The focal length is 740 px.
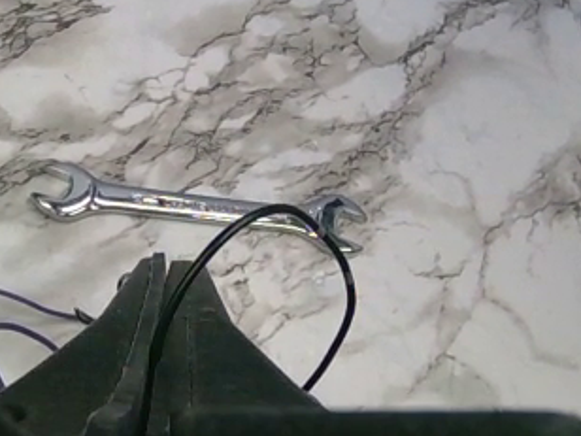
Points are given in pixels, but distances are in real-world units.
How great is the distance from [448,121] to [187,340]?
12.99 inches

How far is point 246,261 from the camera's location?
318 mm

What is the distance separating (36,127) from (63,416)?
25.3 cm

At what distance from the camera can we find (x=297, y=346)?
1.021 feet

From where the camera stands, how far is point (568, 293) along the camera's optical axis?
388 millimetres

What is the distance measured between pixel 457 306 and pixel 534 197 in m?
0.09

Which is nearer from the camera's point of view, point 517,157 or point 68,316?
point 68,316

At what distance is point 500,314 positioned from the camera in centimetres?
36.4

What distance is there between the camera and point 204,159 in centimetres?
33.2

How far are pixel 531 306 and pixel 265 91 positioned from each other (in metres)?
0.17

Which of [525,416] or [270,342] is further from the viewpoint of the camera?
[270,342]

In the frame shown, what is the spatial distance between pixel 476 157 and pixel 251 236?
0.476 ft

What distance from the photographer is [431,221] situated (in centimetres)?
37.1

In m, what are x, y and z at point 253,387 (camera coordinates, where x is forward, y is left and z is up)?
(0.084, 0.004, -0.019)

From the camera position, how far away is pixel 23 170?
0.29 metres

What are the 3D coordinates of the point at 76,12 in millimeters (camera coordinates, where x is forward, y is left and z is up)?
(337, 101, 97)

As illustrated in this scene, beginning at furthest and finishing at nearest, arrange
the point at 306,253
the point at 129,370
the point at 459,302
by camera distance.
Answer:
the point at 459,302 → the point at 306,253 → the point at 129,370

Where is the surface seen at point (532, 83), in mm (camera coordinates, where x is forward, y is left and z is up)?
(450, -141, 79)

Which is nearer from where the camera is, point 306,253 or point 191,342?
point 191,342

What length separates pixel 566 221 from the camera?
0.41 meters

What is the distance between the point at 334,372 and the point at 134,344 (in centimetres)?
22.4

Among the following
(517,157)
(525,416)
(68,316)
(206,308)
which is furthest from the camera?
(517,157)

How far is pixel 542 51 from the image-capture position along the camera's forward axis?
46.8 cm
